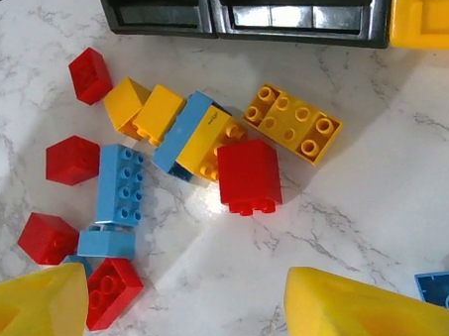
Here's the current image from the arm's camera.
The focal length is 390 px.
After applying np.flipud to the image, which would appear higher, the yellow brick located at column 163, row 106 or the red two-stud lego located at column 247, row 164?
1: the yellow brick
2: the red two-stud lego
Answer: 2
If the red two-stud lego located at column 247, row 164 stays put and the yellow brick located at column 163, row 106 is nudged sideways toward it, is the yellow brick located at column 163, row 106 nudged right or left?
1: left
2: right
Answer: 2
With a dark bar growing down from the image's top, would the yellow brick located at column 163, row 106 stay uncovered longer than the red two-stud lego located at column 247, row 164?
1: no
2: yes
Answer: 1
